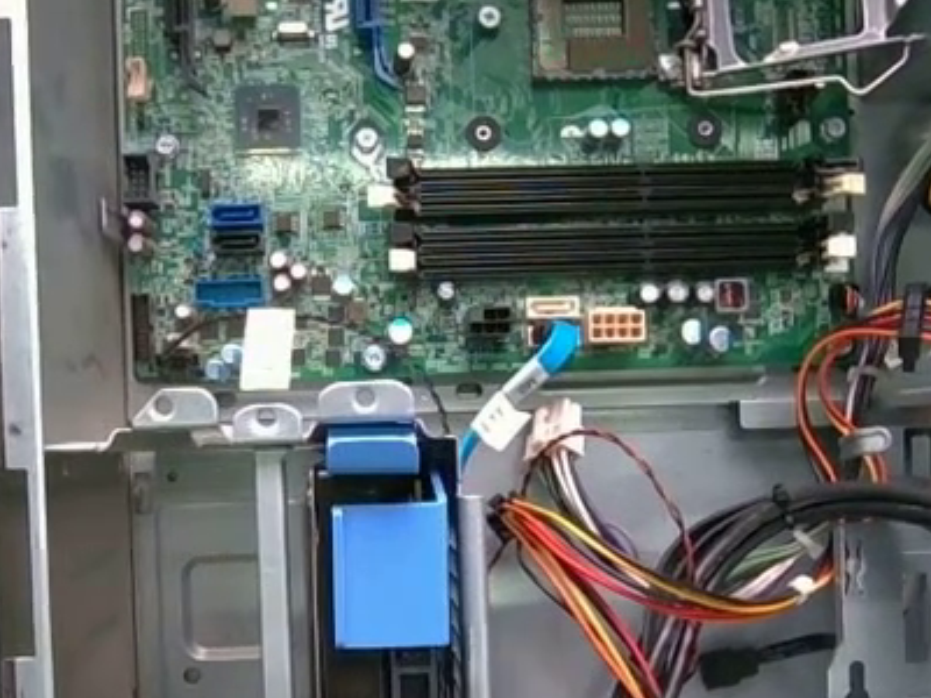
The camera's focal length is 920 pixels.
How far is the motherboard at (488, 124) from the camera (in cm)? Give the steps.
True span ~ 24.4 cm
Endpoints: (124, 132), (850, 118)
Span in the image = sqrt((850 - 124)**2 + (132 - 118)**2) = 726 px
Depth = focal length * true span / span in the image = 920 * 24.4 / 726 = 30.9 cm
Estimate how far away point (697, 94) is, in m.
0.307
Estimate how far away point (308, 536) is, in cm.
17.3
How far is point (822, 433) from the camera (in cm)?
30.6
